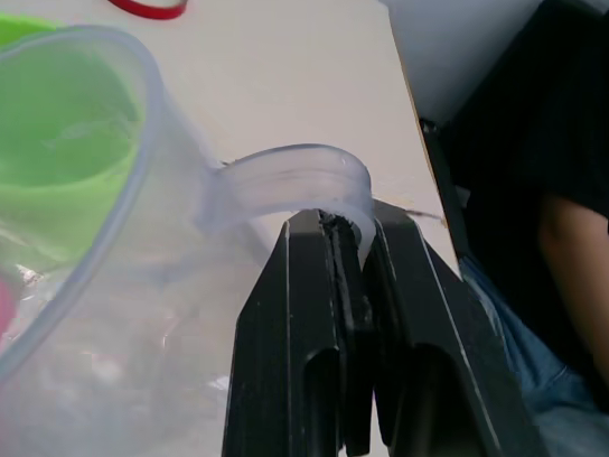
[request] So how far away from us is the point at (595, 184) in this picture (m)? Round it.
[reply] 0.59
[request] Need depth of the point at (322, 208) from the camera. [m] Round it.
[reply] 0.08
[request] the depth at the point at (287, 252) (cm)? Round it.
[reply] 7
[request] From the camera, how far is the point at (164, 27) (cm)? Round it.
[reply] 39
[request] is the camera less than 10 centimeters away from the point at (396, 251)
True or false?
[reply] true
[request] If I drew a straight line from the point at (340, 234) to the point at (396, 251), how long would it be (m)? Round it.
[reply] 0.01
